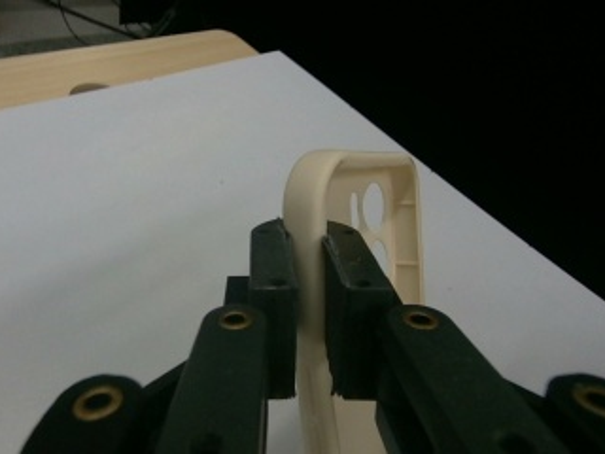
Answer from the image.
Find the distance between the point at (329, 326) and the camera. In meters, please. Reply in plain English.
Along the camera's viewing axis, the point at (329, 326) is 0.092 meters out.
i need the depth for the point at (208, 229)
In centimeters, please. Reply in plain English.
The depth of the point at (208, 229) is 30.4 centimeters.
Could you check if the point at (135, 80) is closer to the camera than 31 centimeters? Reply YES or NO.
NO
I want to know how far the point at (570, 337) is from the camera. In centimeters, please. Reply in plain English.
The point at (570, 337) lies at roughly 37.4 centimeters from the camera.
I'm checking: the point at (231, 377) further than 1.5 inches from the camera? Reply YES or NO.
YES
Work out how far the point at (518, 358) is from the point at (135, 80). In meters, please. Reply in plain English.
The Euclidean distance from the point at (518, 358) to the point at (135, 80) measures 0.443 meters.
